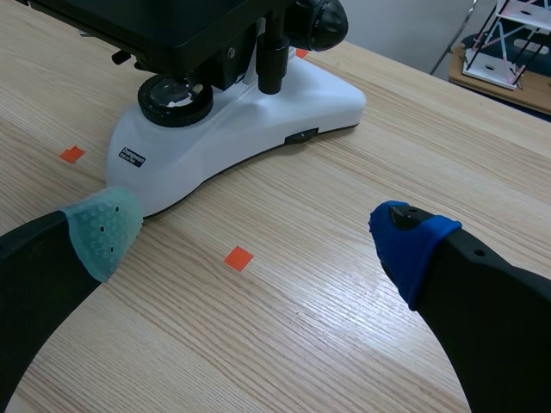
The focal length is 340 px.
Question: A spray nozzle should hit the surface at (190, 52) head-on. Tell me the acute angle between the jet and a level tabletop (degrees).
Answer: 6

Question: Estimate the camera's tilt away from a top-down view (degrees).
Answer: 34

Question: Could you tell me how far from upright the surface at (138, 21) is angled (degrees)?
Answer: 84

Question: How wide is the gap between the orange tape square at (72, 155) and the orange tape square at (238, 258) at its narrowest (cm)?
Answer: 20

